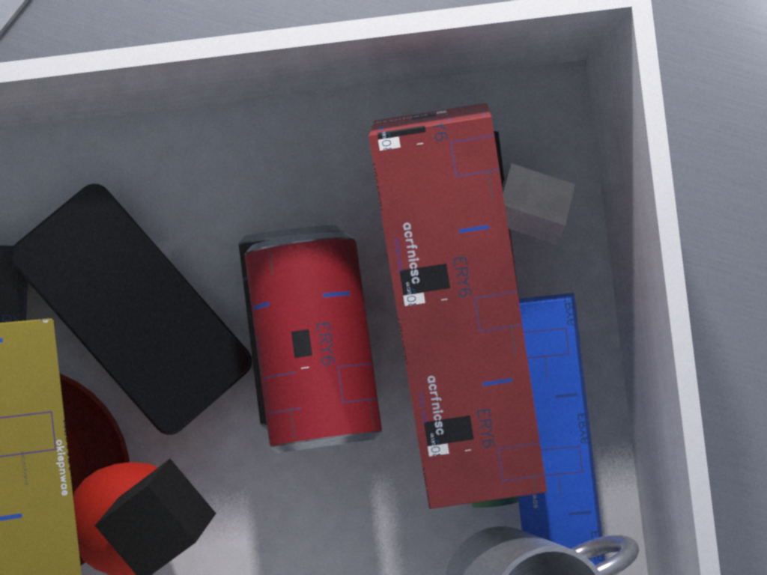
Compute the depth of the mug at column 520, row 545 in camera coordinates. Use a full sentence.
Relative to the camera, the mug at column 520, row 545 sits at a depth of 100.3cm.

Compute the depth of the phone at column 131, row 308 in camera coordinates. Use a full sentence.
Relative to the camera, the phone at column 131, row 308 sits at a depth of 113.2cm.

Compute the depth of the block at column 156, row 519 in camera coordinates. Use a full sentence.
Relative to the camera, the block at column 156, row 519 sits at a depth of 101.7cm.

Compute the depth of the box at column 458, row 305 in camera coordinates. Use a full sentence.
Relative to the camera, the box at column 458, row 305 sits at a depth of 98.5cm.

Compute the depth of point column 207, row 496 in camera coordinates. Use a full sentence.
Relative to the camera, point column 207, row 496 sits at a depth of 116.4cm.

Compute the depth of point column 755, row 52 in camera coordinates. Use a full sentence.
Relative to the camera, point column 755, row 52 sits at a depth of 116.8cm.

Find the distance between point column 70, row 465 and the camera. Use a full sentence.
In camera coordinates, point column 70, row 465 has a depth of 116.0cm.

